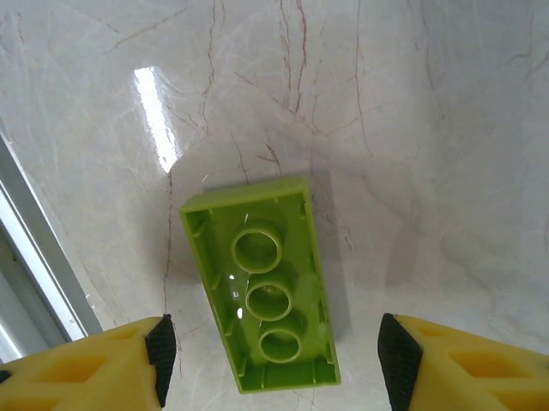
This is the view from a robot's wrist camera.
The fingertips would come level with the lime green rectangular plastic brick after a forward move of 8mm.
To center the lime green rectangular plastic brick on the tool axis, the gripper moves 6mm left and 26mm up.
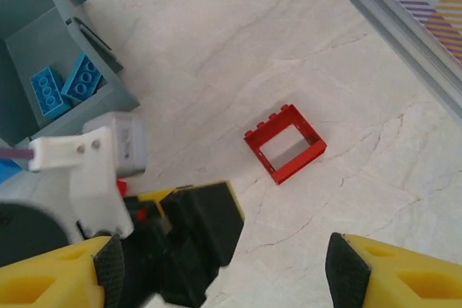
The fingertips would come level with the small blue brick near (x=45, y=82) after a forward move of 365mm.
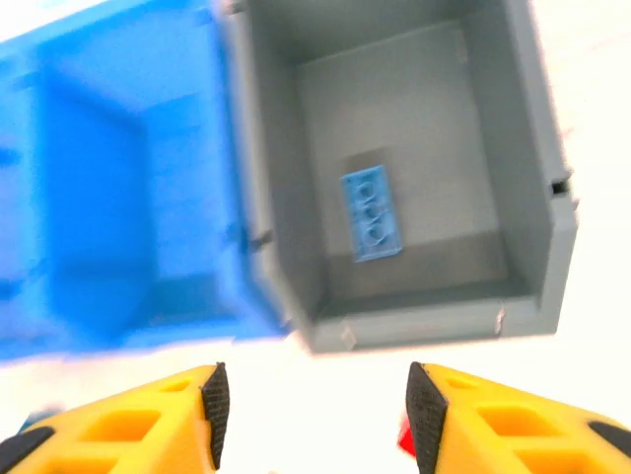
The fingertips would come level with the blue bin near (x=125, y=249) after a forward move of 225mm.
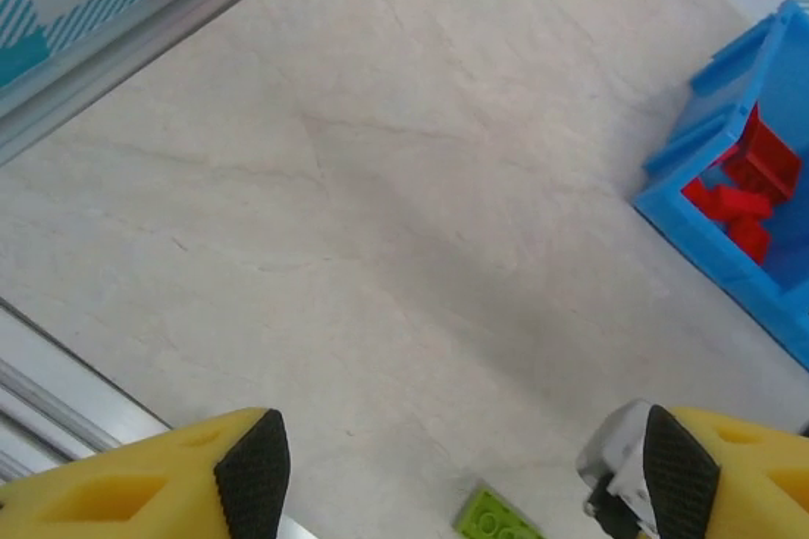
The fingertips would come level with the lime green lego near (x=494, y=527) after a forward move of 172mm.
